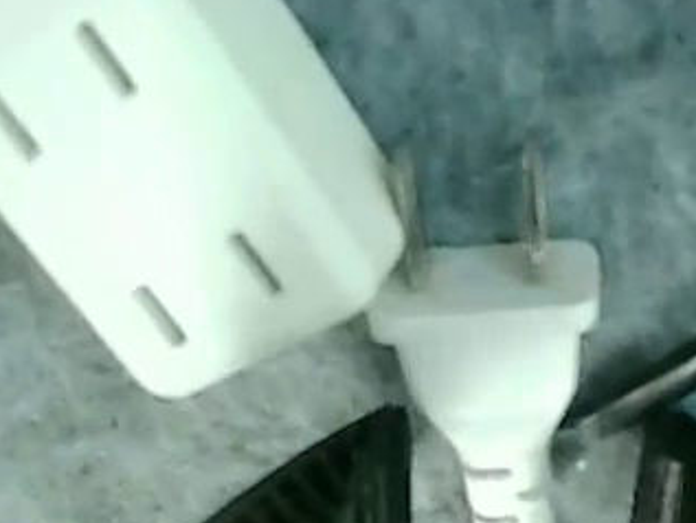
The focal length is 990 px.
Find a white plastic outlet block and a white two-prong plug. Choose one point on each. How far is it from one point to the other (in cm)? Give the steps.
White plastic outlet block: pixel (124, 91), depth ≈ 8.1 cm
White two-prong plug: pixel (492, 326), depth ≈ 9.8 cm
Gap across the image ≈ 3.6 cm
Depth gap = 9.8 - 8.1 = 1.7 cm
Total distance = sqrt(gap across the image^2 + depth gap^2) = sqrt(3.6^2 + 1.7^2) = 4.0 cm
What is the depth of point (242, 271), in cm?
8.7
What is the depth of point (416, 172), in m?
0.100
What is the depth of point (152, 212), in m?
0.085
